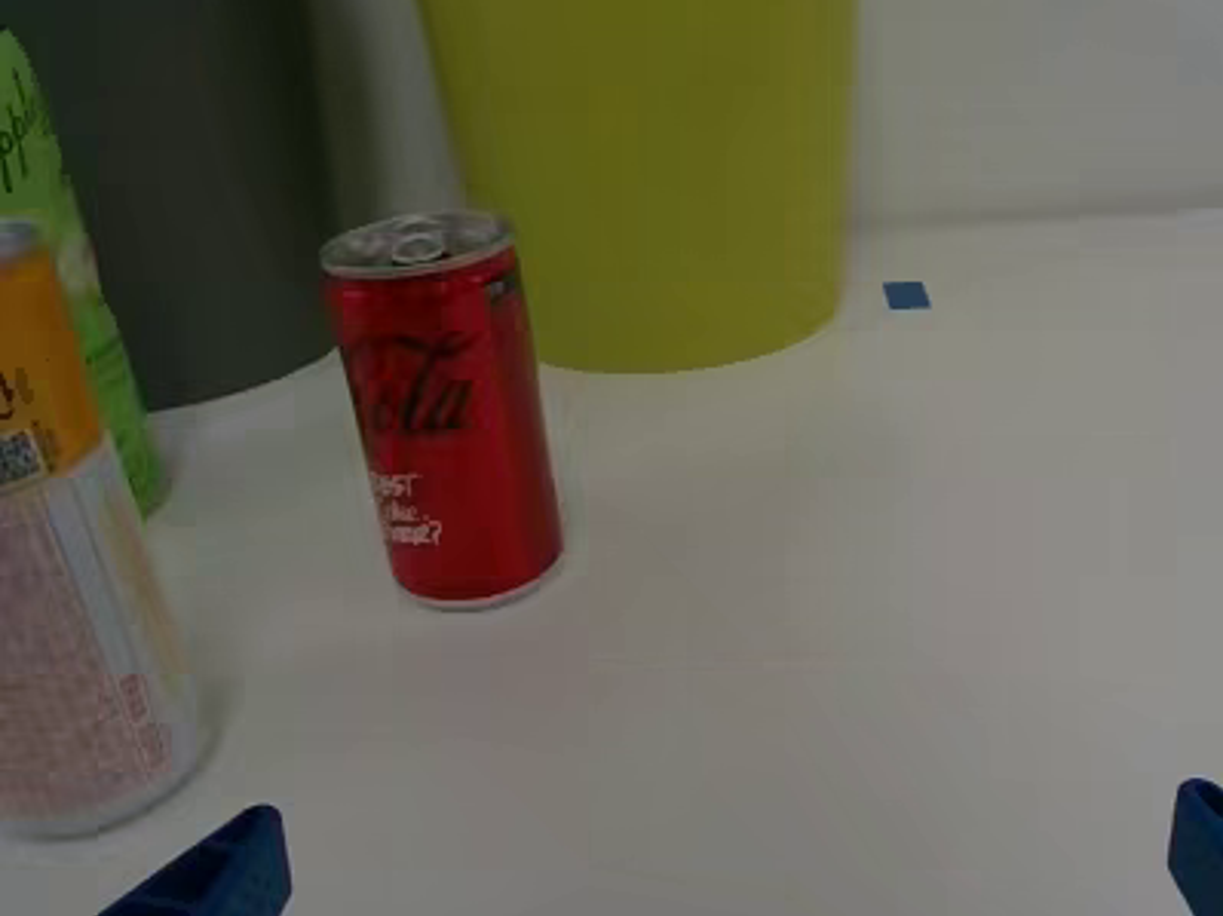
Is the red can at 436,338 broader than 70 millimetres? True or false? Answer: False
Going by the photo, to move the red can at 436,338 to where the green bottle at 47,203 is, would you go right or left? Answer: Left
